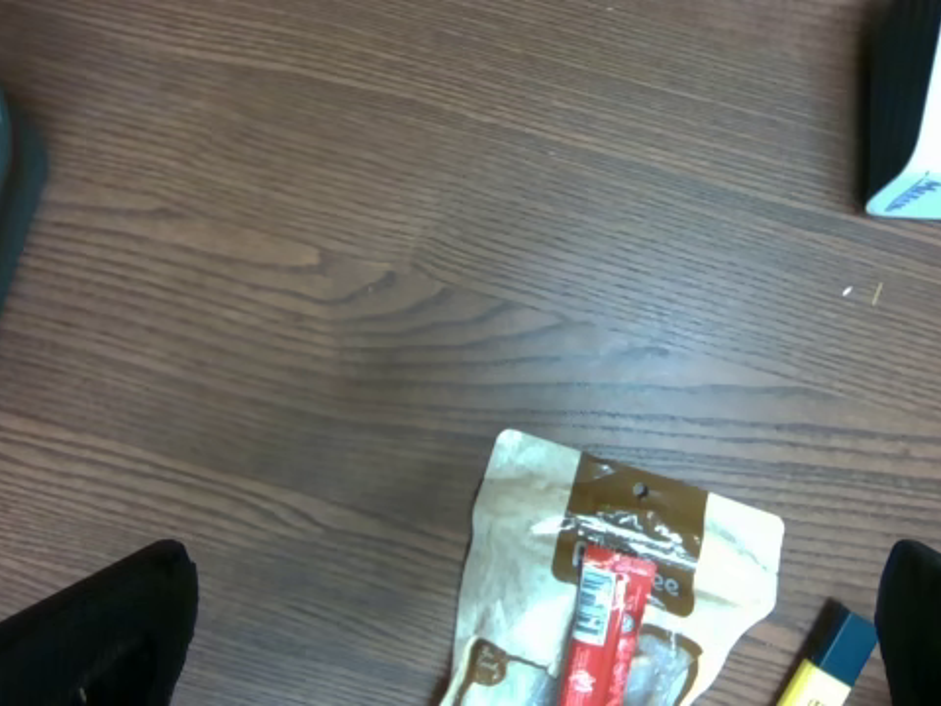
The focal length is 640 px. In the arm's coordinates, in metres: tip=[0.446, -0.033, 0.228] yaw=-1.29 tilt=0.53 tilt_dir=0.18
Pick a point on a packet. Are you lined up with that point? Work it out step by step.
Packet: at (567, 501)
Spot straight below the gripper: (500, 452)
Gap right in the picture ≈ 0.034 m
Gap up in the picture ≈ -0.023 m
Picture right, in the arm's axes = (cos(yaw), sin(yaw)) = (cos(-1.29), sin(-1.29)) = (0.277, -0.961)
Picture up, in the arm's axes = (-sin(yaw), cos(yaw)) = (0.961, 0.277)
Move = gap right × picture right + gap up × picture up = 0.034 × (0.277, -0.961) + (-0.023) × (0.961, 0.277) = (-0.013, -0.039) m
Target = tip + move = (0.446, -0.033) + (-0.013, -0.039) = (0.433, -0.072) m
Length of the move = √((-0.013)² + (-0.039)²) = 0.041 m
Lined up (within 0.02 m)? 0.041 ≥ 0.02, so no
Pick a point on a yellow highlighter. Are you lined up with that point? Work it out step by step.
Yellow highlighter: at (832, 665)
Spot straight below the gripper: (500, 452)
Gap right in the picture ≈ 0.166 m
Gap up in the picture ≈ -0.104 m
Picture right, in the arm's axes = (cos(yaw), sin(yaw)) = (cos(-1.29), sin(-1.29)) = (0.277, -0.961)
Picture up, in the arm's axes = (-sin(yaw), cos(yaw)) = (0.961, 0.277)
Move = gap right × picture right + gap up × picture up = 0.166 × (0.277, -0.961) + (-0.104) × (0.961, 0.277) = (-0.054, -0.188) m
Target = tip + move = (0.446, -0.033) + (-0.054, -0.188) = (0.392, -0.221) m
Length of the move = √((-0.054)² + (-0.188)²) = 0.196 m
Lined up (within 0.02 m)? 0.196 ≥ 0.02, so no
